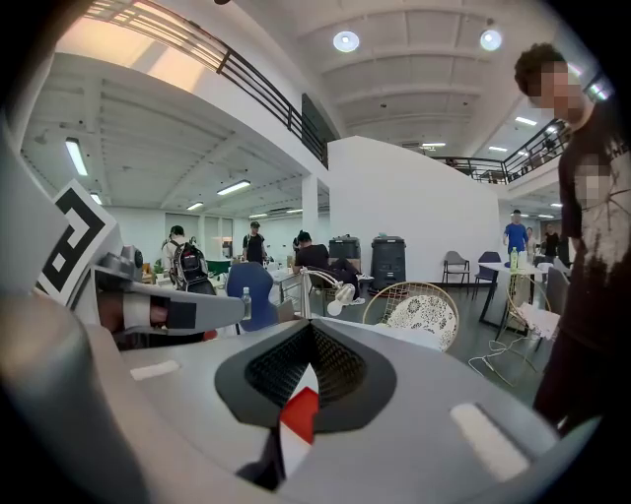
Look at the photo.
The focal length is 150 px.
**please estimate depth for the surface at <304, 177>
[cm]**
283.2 cm

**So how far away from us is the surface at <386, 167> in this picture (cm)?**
273.2 cm

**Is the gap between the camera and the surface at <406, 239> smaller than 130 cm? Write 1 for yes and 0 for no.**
0

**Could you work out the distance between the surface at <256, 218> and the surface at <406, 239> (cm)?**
499.4 cm

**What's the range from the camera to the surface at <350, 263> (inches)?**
86.8 in

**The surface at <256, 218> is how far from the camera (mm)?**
5458 mm

